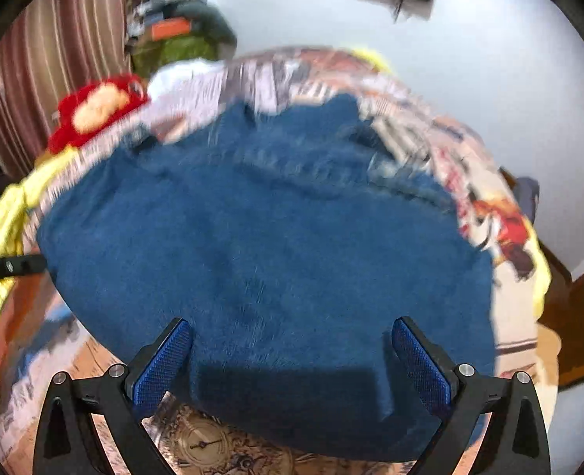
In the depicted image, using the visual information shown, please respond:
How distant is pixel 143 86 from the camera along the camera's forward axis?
1.602 feet

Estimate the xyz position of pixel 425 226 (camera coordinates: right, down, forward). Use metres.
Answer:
(0.111, -0.010, 0.178)

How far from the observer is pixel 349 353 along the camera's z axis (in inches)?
4.71

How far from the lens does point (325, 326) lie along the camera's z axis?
0.130 metres

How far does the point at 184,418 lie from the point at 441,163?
0.356 meters

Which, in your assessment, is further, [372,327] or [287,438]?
[372,327]

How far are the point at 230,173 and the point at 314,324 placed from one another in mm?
140

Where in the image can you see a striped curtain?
(46, 71)

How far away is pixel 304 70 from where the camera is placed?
17.41 inches

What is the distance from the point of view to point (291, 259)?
0.155m

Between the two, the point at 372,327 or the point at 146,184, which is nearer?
the point at 372,327

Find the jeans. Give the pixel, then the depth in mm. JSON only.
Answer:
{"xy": [269, 258], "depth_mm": 155}

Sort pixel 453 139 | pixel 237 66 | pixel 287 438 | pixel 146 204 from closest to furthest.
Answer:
pixel 287 438, pixel 146 204, pixel 453 139, pixel 237 66

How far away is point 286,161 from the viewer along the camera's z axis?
0.193 metres

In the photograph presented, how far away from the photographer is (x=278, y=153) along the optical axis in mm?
205

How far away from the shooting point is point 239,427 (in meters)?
0.100

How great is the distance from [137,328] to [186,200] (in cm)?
10.8

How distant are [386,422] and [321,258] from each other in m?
0.111

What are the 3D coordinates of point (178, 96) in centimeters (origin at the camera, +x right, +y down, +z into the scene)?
(-24.0, -30.2, 40.6)
